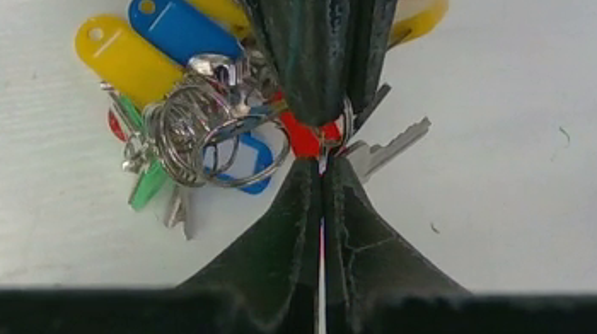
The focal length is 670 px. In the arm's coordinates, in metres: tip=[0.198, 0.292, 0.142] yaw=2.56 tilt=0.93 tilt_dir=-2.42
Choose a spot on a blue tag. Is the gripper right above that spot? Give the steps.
Blue tag: pixel (183, 33)
Where the gripper would land: (229, 137)
Offset right in the picture ≈ -0.016 m
Offset up in the picture ≈ 0.039 m
Picture right, in the arm's axes = (cos(yaw), sin(yaw)) = (cos(2.56), sin(2.56)) = (-0.836, 0.549)
Picture up, in the arm's axes = (-sin(yaw), cos(yaw)) = (-0.549, -0.836)
Move = offset right × picture right + offset up × picture up = -0.016 × (-0.836, 0.549) + 0.039 × (-0.549, -0.836) = (-0.008, -0.041) m
Target = tip + move = (0.198, 0.292) + (-0.008, -0.041) = (0.190, 0.251) m
Distance to move = √((-0.008)² + (-0.041)²) = 0.042 m
Lined up (within 0.02 m)? 0.042 ≥ 0.02, so no
